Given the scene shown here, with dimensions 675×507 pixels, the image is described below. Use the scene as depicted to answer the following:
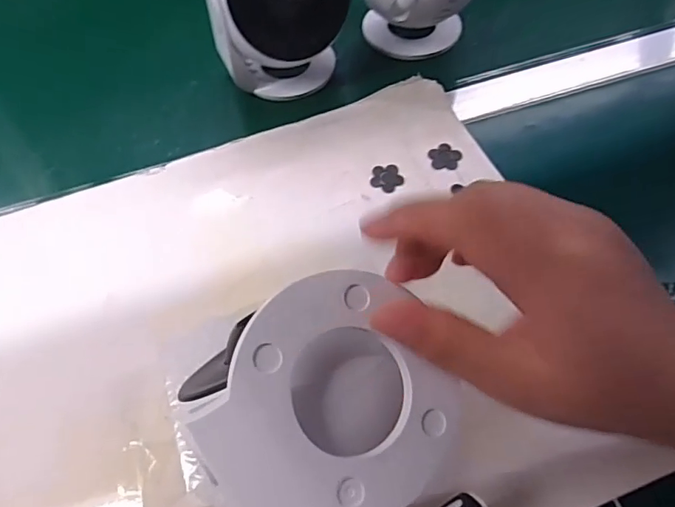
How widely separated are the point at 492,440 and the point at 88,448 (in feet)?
0.80

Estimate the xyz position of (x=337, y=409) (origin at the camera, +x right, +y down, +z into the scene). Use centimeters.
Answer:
(-0.1, 6.3, 20.5)

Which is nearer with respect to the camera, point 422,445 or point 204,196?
point 422,445

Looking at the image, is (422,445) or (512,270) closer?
(512,270)

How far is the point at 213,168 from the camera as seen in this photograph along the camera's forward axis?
425 millimetres

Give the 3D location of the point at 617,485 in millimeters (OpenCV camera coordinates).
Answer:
(151, 126, 286)

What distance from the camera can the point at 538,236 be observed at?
0.540 ft

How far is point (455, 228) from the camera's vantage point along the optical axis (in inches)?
6.32

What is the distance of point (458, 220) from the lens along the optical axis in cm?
16.0

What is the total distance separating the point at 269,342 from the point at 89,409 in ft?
0.66

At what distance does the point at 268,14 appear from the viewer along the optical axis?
1.381ft

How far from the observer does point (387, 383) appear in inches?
8.24

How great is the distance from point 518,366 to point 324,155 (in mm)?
299

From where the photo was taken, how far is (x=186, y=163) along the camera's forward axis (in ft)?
1.41

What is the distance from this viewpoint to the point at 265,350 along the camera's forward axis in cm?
18.5

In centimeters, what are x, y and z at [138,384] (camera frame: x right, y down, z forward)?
(-13.2, 8.7, 32.6)

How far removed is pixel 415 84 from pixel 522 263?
1.101ft

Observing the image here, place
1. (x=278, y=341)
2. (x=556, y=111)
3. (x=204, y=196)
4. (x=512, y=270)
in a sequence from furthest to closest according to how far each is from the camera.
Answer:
(x=556, y=111) → (x=204, y=196) → (x=278, y=341) → (x=512, y=270)

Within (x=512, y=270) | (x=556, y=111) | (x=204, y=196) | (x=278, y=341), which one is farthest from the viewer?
(x=556, y=111)

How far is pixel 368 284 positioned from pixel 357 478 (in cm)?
7.3

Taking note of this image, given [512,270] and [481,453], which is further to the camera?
[481,453]

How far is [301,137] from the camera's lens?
446 millimetres

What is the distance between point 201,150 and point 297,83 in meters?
0.12
